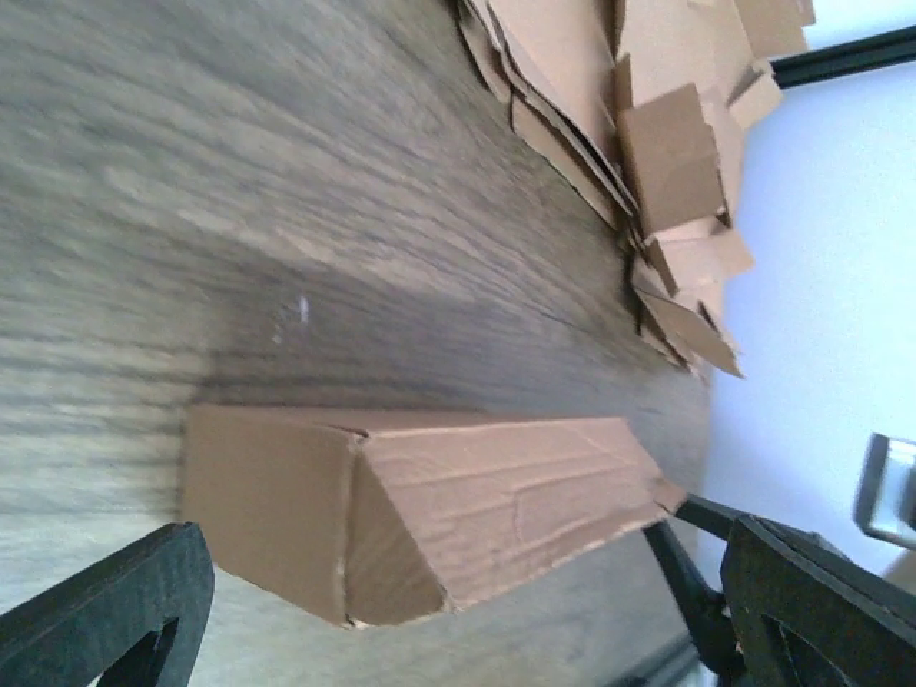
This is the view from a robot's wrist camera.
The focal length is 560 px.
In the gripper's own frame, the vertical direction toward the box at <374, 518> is down.
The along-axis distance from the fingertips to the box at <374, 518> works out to 3.8 centimetres.
